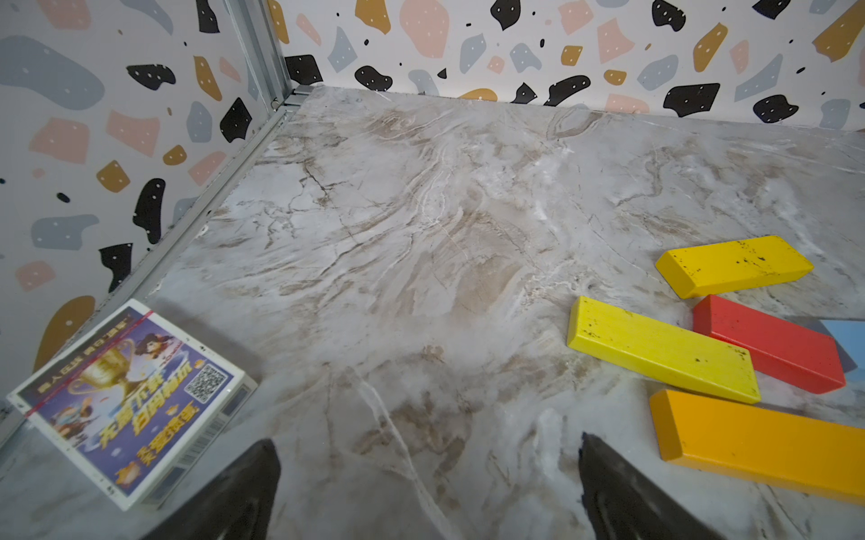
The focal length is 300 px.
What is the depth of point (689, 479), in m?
0.144
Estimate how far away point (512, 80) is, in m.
0.380
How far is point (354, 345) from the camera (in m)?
0.183
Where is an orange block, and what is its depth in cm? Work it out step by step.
Pixel: (758, 441)
Edge pixels: (751, 480), (766, 409)
Apparent size = √((766 − 751)² + (480 − 409)²) = 73 px
Physical size ≈ 3.4 cm
Depth = focal length × physical size / apparent size = 300 × 3.4 / 73 = 14.0 cm
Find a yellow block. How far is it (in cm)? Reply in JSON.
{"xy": [659, 347], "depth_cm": 16.8}
